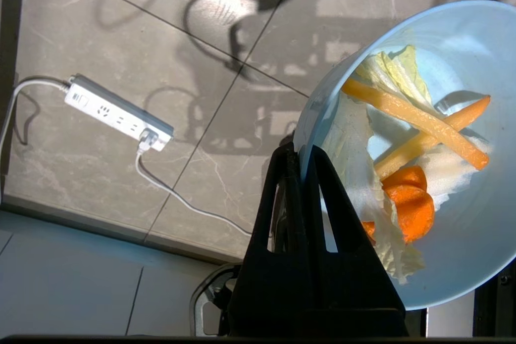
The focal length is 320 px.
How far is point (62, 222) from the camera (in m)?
0.91
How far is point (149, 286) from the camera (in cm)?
88.7
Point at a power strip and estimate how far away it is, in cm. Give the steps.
Position in the image: (89, 97)
Opposite edges: (111, 126), (125, 100)
Apparent size = √((125 − 111)² + (126 − 100)²) = 30 px
Actual size ≈ 6.2 cm
Distance = focal length × actual size / apparent size = 320 × 6.2 / 30 = 66.1 cm
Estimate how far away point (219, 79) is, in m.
0.65
